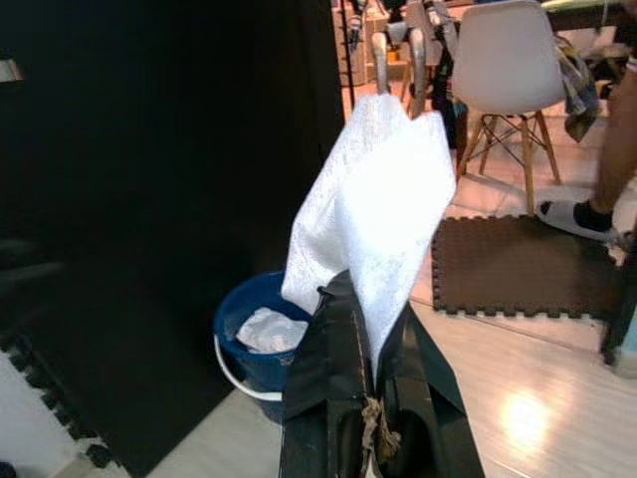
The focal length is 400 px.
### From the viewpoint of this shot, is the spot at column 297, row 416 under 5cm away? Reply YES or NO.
NO

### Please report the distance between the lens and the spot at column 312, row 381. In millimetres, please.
about 67mm

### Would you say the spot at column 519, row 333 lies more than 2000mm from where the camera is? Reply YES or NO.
NO

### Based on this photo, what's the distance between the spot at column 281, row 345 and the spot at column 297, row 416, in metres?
about 0.958m

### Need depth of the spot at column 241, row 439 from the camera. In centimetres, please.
about 95.0cm

